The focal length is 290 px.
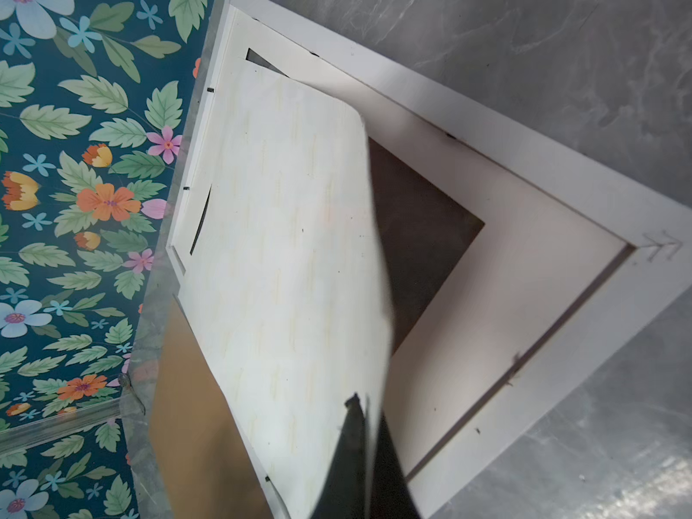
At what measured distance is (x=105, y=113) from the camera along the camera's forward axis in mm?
445

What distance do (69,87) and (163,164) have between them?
0.469ft

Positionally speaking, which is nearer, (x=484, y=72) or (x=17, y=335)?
(x=484, y=72)

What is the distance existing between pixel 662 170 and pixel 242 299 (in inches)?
11.67

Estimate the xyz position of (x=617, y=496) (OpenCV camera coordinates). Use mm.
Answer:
(121, 99, 125)

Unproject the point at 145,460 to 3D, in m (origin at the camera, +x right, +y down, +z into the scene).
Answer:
(-0.427, 0.402, 0.659)

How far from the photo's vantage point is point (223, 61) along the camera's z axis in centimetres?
33.5

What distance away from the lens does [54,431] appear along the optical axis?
766 mm

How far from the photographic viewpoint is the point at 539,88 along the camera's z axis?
139 mm

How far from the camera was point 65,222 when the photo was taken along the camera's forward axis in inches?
20.07

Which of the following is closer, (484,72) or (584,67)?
(584,67)

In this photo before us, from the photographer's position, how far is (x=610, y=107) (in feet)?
0.397

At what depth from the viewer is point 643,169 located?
11.4 centimetres

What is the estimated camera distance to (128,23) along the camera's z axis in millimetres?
397

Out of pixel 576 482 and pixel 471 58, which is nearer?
pixel 576 482

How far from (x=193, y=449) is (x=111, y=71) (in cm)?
52.5

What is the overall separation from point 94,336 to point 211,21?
65.4 cm

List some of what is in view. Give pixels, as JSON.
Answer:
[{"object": "white mat board", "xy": [491, 292]}]
